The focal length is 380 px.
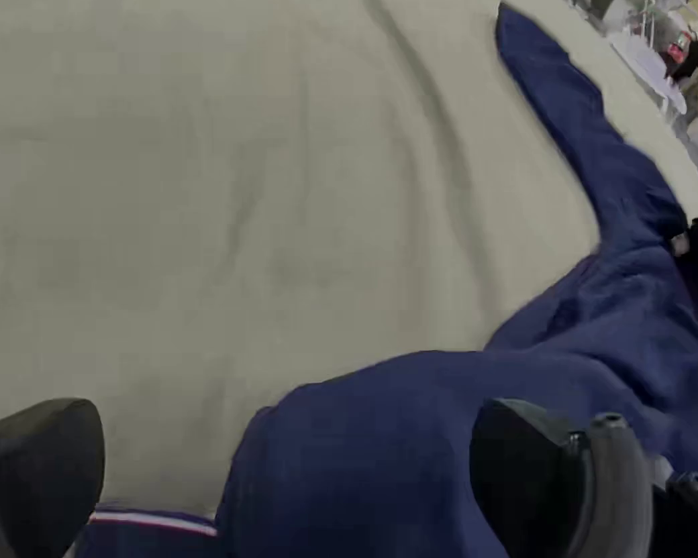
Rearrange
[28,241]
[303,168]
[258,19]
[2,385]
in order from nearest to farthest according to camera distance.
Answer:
[2,385] → [28,241] → [303,168] → [258,19]

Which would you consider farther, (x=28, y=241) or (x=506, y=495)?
(x=28, y=241)

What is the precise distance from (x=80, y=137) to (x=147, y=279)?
4.28 inches

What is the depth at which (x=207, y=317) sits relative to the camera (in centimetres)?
16.4

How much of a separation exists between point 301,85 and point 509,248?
0.589 feet

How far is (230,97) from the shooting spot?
0.22 meters

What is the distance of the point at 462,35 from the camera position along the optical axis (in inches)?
13.87

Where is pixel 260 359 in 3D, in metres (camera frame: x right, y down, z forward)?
(-0.038, 0.036, 0.164)

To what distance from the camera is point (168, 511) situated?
124 mm

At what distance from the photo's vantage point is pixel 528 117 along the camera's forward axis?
312 millimetres

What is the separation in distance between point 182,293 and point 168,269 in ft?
0.05

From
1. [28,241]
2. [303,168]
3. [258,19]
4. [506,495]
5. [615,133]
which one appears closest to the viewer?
[506,495]

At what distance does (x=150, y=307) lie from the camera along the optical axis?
0.16 metres

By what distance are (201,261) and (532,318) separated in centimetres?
18.4

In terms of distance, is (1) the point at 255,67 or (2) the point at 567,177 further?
(2) the point at 567,177

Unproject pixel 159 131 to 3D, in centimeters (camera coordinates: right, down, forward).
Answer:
(-11.2, -8.7, 19.5)

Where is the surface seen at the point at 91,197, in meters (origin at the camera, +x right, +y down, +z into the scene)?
(-0.135, -0.040, 0.167)

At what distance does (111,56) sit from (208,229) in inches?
6.96

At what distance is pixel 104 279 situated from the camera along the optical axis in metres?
0.15

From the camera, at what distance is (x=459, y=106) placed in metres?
0.28

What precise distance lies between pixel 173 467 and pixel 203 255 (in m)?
0.10

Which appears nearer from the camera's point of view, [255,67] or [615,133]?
[255,67]

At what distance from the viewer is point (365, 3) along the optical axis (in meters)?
0.33
